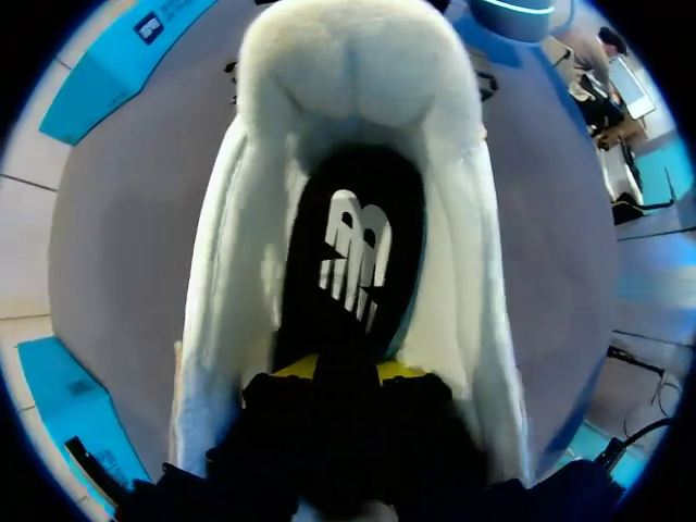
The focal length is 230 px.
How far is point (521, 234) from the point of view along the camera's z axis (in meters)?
0.13

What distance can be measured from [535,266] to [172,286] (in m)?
0.28

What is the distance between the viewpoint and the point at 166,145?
5.49 inches

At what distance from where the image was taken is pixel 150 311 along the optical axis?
0.14 m

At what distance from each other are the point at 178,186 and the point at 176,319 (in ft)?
0.34

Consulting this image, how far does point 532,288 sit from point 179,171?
292 millimetres

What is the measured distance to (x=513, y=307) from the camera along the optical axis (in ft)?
0.43

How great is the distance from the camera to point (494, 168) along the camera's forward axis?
0.14m

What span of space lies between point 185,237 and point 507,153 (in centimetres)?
25.8

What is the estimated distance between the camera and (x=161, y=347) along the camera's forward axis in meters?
0.14

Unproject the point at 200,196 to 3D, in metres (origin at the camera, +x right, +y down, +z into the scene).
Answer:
(-0.106, -0.051, 0.138)

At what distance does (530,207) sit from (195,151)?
0.889ft

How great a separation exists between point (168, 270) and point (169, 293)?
1.7 centimetres

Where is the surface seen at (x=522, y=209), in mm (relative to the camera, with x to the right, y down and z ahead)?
(135, -44, 135)

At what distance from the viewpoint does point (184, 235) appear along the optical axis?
137 mm

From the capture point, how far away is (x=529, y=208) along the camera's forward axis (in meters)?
0.14

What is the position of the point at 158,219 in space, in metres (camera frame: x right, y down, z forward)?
(-0.153, -0.038, 0.138)

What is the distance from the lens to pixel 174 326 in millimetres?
136
